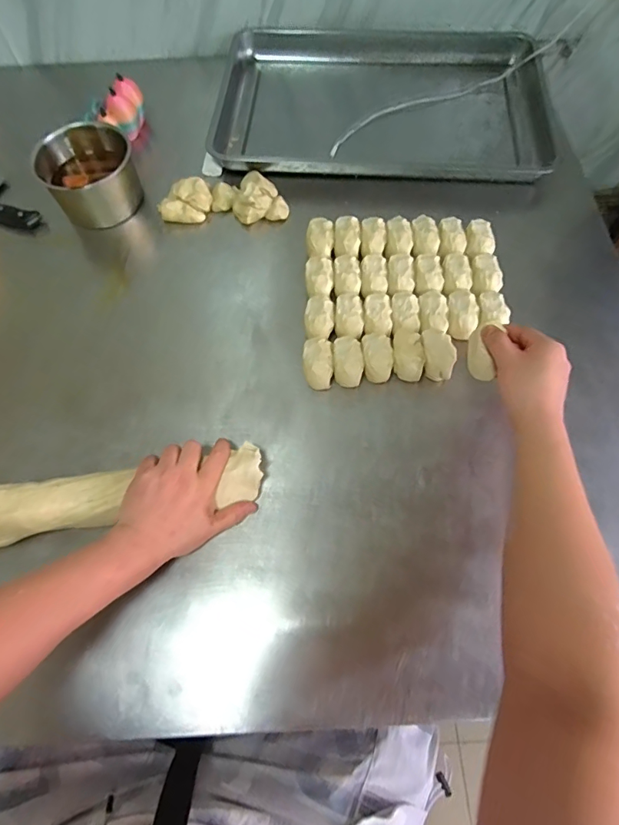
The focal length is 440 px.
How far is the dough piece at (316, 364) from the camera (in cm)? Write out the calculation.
Endpoints: (316, 338), (319, 391)
Actual size ~ 7.3 cm
Apparent size = sqrt((319 - 316)**2 + (391 - 338)**2) = 53 px
Depth = focal length * actual size / apparent size = 440 * 7.3 / 53 = 60.6 cm
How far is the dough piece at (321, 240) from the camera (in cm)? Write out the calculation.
Endpoints: (320, 217), (320, 257)
Actual size ~ 6.6 cm
Apparent size = 257 - 217 = 40 px
Depth = focal length * actual size / apparent size = 440 * 6.6 / 40 = 72.6 cm
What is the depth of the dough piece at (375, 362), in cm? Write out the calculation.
Endpoints: (375, 333), (381, 384)
Actual size ~ 7.2 cm
Apparent size = sqrt((381 - 375)**2 + (384 - 333)**2) = 51 px
Depth = focal length * actual size / apparent size = 440 * 7.2 / 51 = 62.1 cm
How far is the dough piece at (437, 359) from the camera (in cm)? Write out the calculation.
Endpoints: (435, 329), (440, 382)
Actual size ~ 7.5 cm
Apparent size = sqrt((440 - 435)**2 + (382 - 329)**2) = 53 px
Depth = focal length * actual size / apparent size = 440 * 7.5 / 53 = 62.3 cm
